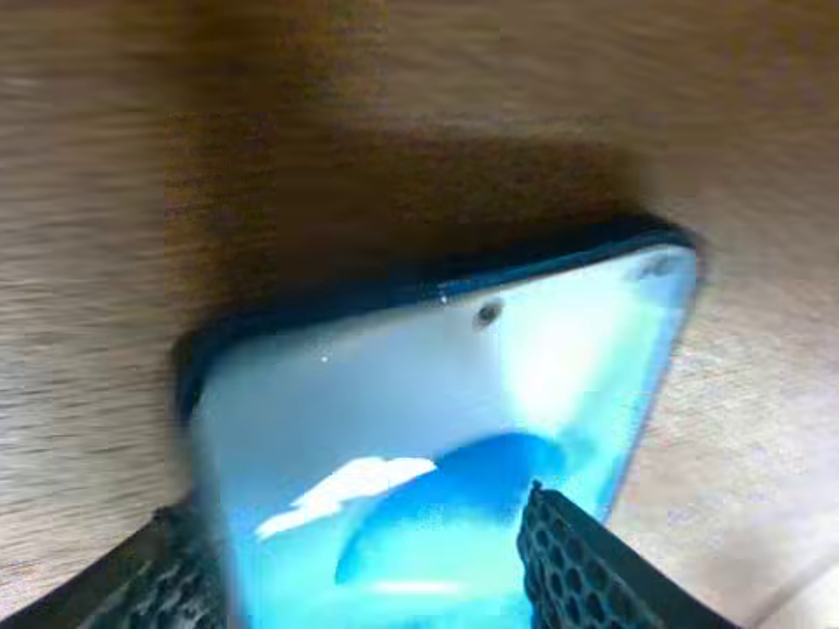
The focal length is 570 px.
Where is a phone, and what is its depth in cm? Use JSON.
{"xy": [385, 402], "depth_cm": 8.3}
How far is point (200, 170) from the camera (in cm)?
6.5
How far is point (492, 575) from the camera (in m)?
0.112
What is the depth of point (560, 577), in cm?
8.3
